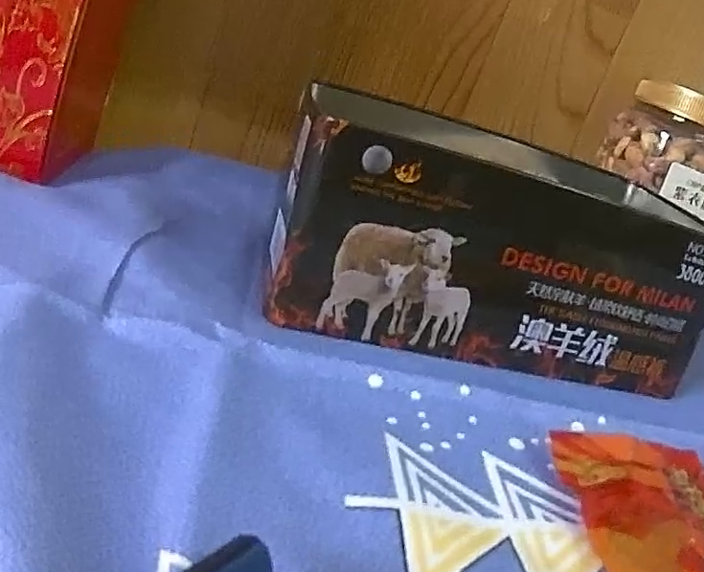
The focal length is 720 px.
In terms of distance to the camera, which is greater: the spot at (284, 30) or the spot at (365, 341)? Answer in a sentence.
Comparing the spot at (365, 341) and the spot at (284, 30), the more distant object is the spot at (284, 30).

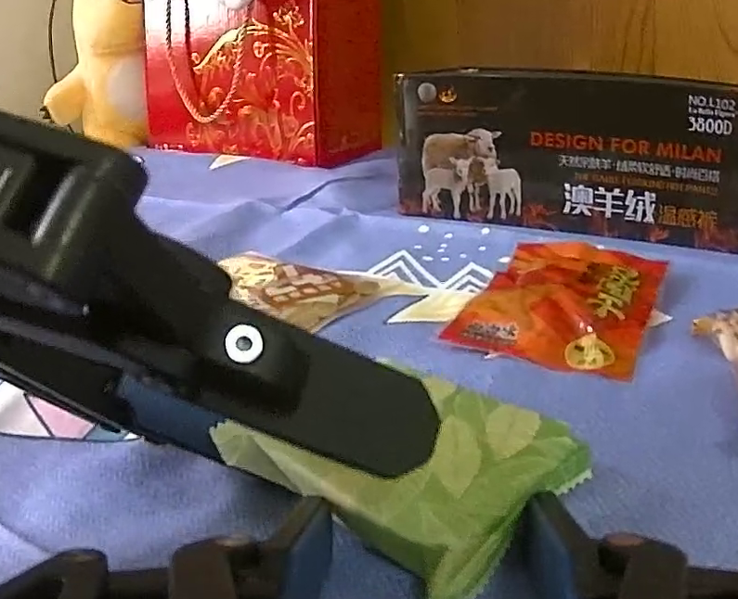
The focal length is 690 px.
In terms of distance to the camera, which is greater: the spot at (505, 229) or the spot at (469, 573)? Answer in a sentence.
Comparing the spot at (469, 573) and the spot at (505, 229), the more distant object is the spot at (505, 229).

